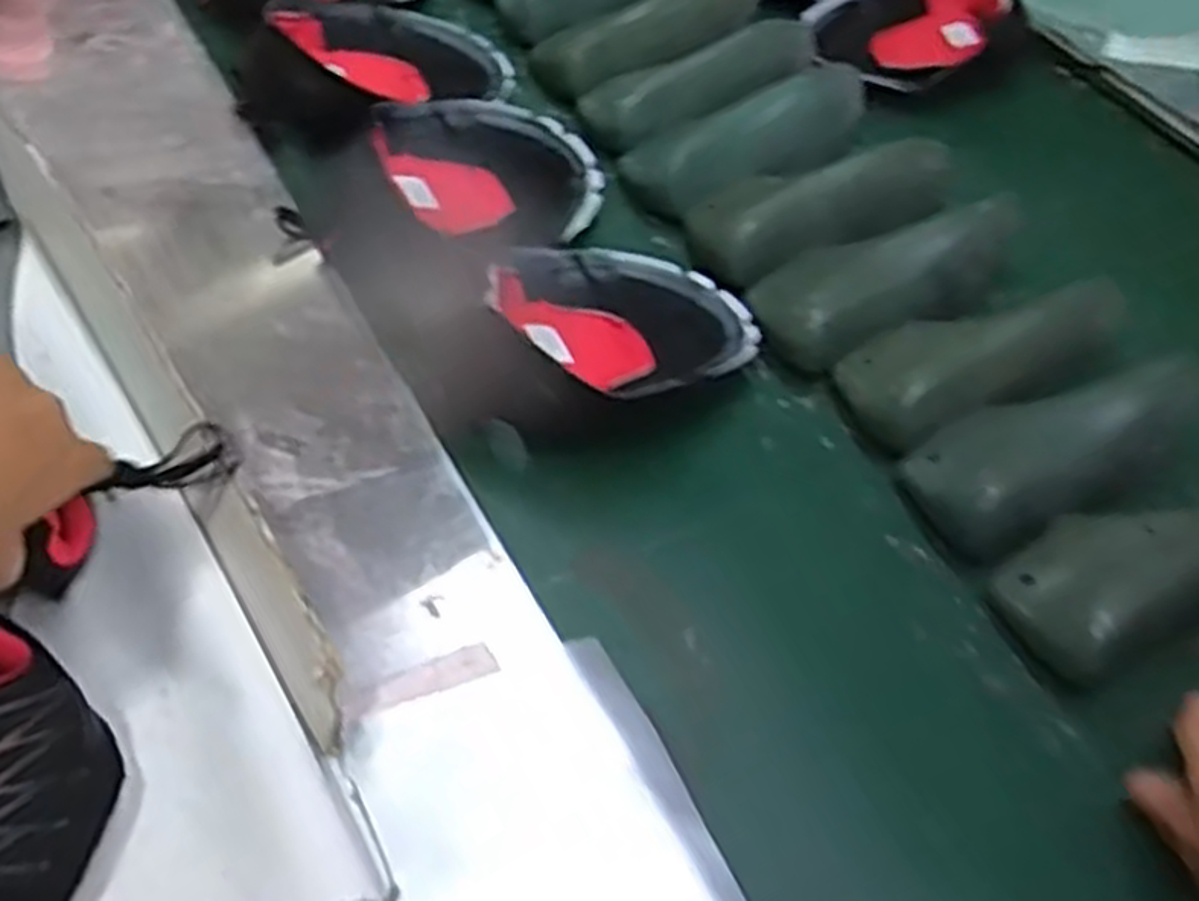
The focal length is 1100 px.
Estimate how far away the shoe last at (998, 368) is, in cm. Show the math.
Edges: (851, 411), (1122, 292)
Physical size ≈ 21.9 cm
Size in pixels = sqrt((1122 - 851)^2 + (411 - 292)^2) = 296 px
Depth = focal length * physical size / size in pixels = 1100 * 21.9 / 296 = 81.4 cm
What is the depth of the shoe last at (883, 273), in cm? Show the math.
Edges: (762, 330), (1020, 217)
Physical size ≈ 22.0 cm
Size in pixels = sqrt((1020 - 762)^2 + (330 - 217)^2) = 282 px
Depth = focal length * physical size / size in pixels = 1100 * 22.0 / 282 = 85.8 cm
